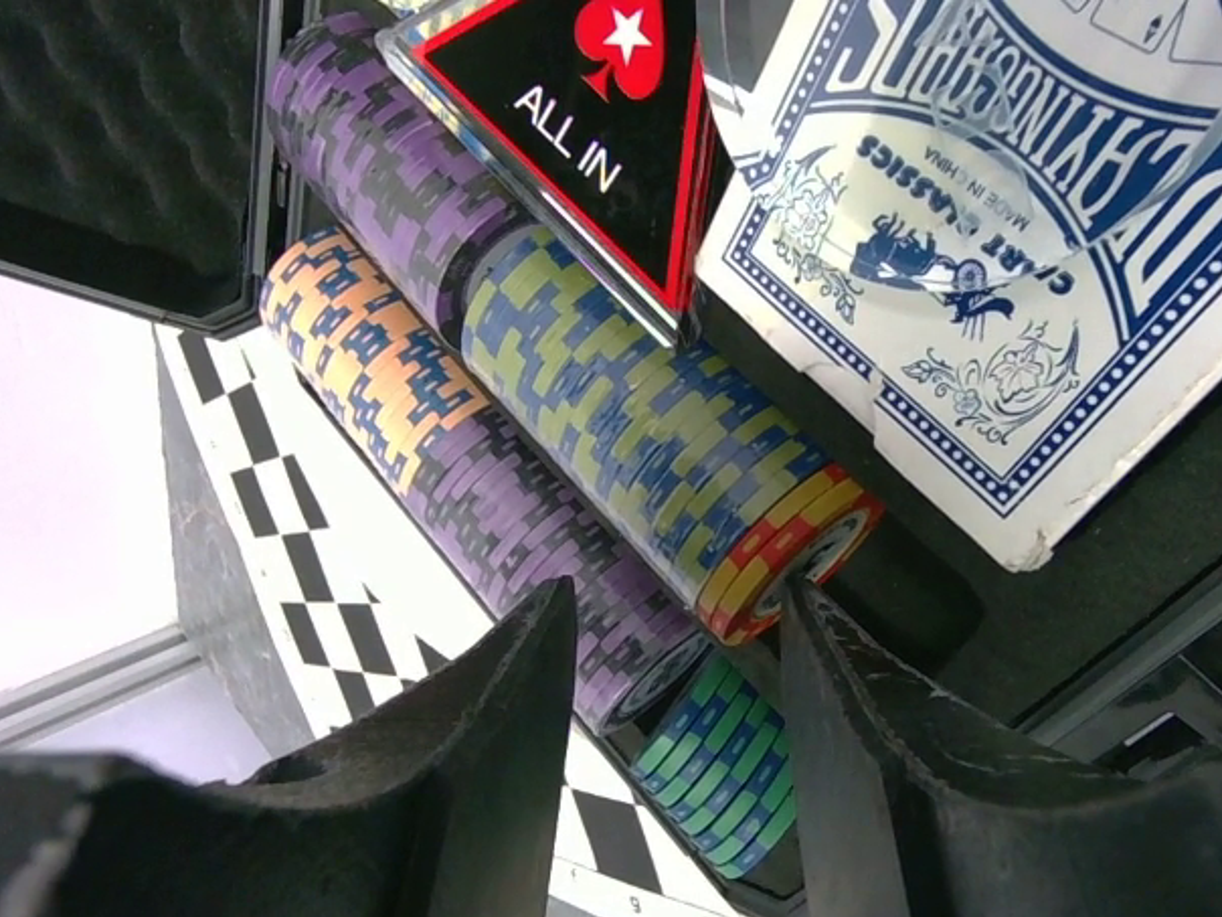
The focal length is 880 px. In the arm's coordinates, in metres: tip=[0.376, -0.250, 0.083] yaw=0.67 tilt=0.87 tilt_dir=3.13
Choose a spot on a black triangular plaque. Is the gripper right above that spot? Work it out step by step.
Black triangular plaque: pixel (577, 122)
Where the gripper would land: (678, 598)
Offset right in the picture ≈ -0.017 m
Offset up in the picture ≈ 0.076 m
Picture right, in the arm's axes = (cos(yaw), sin(yaw)) = (cos(0.67), sin(0.67)) = (0.784, 0.621)
Picture up, in the arm's axes = (-sin(yaw), cos(yaw)) = (-0.621, 0.784)
Move = offset right * picture right + offset up * picture up = -0.017 * (0.784, 0.621) + 0.076 * (-0.621, 0.784) = (-0.061, 0.049) m
Goal = tip + move = (0.376, -0.250) + (-0.061, 0.049) = (0.315, -0.201) m
Length of the move = sqrt((-0.061)^2 + 0.049^2) = 0.078 m
Lined up (within 0.02 m)? 0.078 >= 0.02, so no
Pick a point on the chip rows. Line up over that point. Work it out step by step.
Chip rows: pixel (668, 436)
Where the gripper would land: (678, 598)
Offset right in the picture ≈ 0.000 m
Offset up in the picture ≈ 0.029 m
Picture right, in the arm's axes = (cos(yaw), sin(yaw)) = (cos(0.67), sin(0.67)) = (0.784, 0.621)
Picture up, in the arm's axes = (-sin(yaw), cos(yaw)) = (-0.621, 0.784)
Move = offset right * picture right + offset up * picture up = 0.000 * (0.784, 0.621) + 0.029 * (-0.621, 0.784) = (-0.018, 0.023) m
Goal = tip + move = (0.376, -0.250) + (-0.018, 0.023) = (0.358, -0.227) m
Length of the move = sqrt((-0.018)^2 + 0.023^2) = 0.029 m
Lined up already (within 0.02 m)? 0.029 >= 0.02, so no
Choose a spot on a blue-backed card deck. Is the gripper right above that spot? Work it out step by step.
Blue-backed card deck: pixel (1113, 304)
Where the gripper would land: (678, 598)
Offset right in the picture ≈ 0.060 m
Offset up in the picture ≈ 0.055 m
Picture right, in the arm's axes = (cos(yaw), sin(yaw)) = (cos(0.67), sin(0.67)) = (0.784, 0.621)
Picture up, in the arm's axes = (-sin(yaw), cos(yaw)) = (-0.621, 0.784)
Move = offset right * picture right + offset up * picture up = 0.060 * (0.784, 0.621) + 0.055 * (-0.621, 0.784) = (0.013, 0.080) m
Goal = tip + move = (0.376, -0.250) + (0.013, 0.080) = (0.389, -0.170) m
Length of the move = sqrt(0.013^2 + 0.080^2) = 0.081 m
Lined up (within 0.02 m)? 0.081 >= 0.02, so no
